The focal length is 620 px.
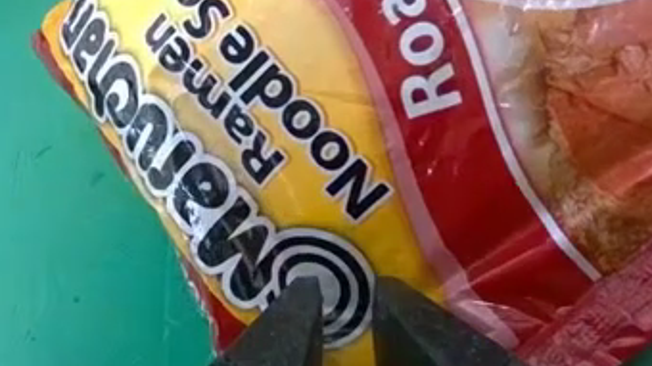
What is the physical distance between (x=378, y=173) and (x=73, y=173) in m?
0.100

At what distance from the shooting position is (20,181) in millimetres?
169

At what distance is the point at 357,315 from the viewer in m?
0.099

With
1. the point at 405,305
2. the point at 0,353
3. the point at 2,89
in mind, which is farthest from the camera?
the point at 2,89

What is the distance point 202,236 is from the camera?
0.106 metres

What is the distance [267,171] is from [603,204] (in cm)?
5.2

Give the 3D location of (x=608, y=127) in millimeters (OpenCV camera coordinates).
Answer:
(42, -8, 95)

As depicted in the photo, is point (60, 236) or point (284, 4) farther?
point (60, 236)

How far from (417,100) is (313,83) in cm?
1.7

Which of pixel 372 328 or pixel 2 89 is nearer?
pixel 372 328

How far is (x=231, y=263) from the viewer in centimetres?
10.4

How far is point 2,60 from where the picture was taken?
202 mm

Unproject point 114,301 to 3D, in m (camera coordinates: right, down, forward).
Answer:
(-0.049, 0.027, 0.139)

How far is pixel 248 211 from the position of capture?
0.104 metres

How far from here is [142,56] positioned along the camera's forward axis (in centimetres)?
11.5

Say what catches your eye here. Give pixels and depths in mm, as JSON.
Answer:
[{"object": "round logo", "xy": [336, 278], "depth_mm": 100}]

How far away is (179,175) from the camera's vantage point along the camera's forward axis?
0.109 m
